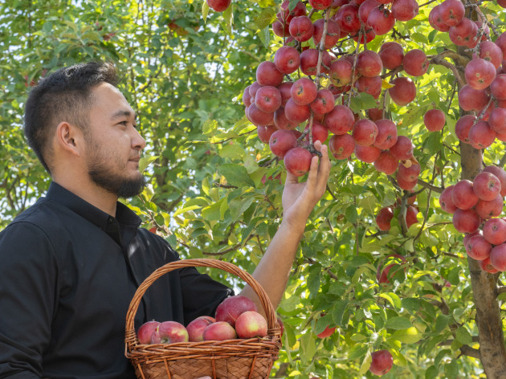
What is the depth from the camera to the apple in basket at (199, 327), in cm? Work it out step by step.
Opposite edges: (205, 315), (189, 341)
True size parallel to the image plane ≈ 7.1 cm
Size in the image = √((205 − 189)² + (341 − 315)²) = 31 px
Focal length ≈ 660 px
Depth = focal length × true size ÷ size in the image = 660 × 7.1 ÷ 31 = 151.2 cm
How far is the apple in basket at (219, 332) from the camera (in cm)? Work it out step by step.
Opposite edges: (203, 332), (236, 332)
True size parallel to the image plane ≈ 7.3 cm
Size in the image = 236 − 203 = 33 px
Depth = focal length × true size ÷ size in the image = 660 × 7.3 ÷ 33 = 146.0 cm
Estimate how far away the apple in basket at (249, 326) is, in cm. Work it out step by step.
Opposite edges: (235, 325), (268, 324)
True size parallel to the image plane ≈ 7.6 cm
Size in the image = √((268 − 235)² + (325 − 324)²) = 33 px
Depth = focal length × true size ÷ size in the image = 660 × 7.6 ÷ 33 = 152.0 cm
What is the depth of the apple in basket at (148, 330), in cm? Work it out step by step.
Opposite edges: (151, 320), (141, 344)
True size parallel to the image plane ≈ 5.8 cm
Size in the image = √((151 − 141)² + (344 − 320)²) = 26 px
Depth = focal length × true size ÷ size in the image = 660 × 5.8 ÷ 26 = 147.2 cm
